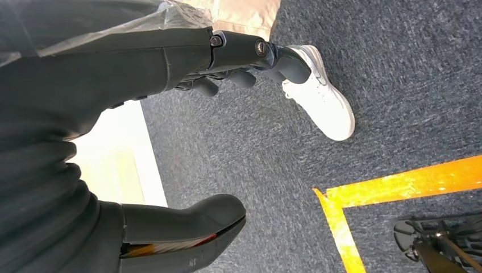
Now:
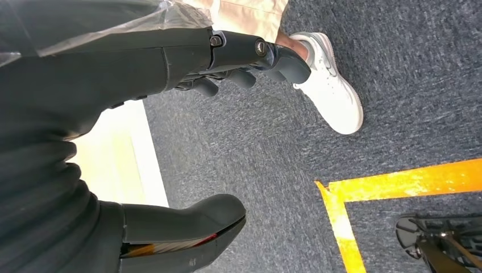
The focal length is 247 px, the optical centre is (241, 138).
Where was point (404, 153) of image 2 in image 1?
[397, 156]
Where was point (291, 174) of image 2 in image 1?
[289, 182]
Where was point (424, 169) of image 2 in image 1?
[416, 171]
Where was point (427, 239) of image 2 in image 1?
[423, 240]
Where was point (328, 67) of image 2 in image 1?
[318, 77]
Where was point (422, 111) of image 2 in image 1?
[409, 114]
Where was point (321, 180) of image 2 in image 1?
[319, 186]
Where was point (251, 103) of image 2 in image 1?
[248, 115]
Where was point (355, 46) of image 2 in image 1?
[343, 56]
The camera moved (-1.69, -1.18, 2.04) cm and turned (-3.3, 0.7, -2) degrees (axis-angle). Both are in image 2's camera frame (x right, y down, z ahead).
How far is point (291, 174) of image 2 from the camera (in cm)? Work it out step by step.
Match in image 1: (289, 182)
Lens distortion: small
Without the rotation = (289, 182) rotated by (3.3, -0.7, 2) degrees = (284, 169)
Parallax in x = 284 - 291 = -7 px, too small to triangulate
Depth ≈ 77.6 cm
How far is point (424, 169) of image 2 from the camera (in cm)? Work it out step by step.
Match in image 1: (416, 171)
Lens distortion: small
Without the rotation = (416, 171) rotated by (3.3, -0.7, 2) degrees = (409, 162)
Parallax in x = 409 - 424 = -15 px
Pixels from centre = 409 - 241 = 168 px
Depth = (focal length · move right - pixels from centre · move ahead) / parallax = (247 · (-1.69) - 168 · 2.04) / (-15) = (-417.43 - 342.72) / (-15) = -760.15 / (-15) = 50.7 cm
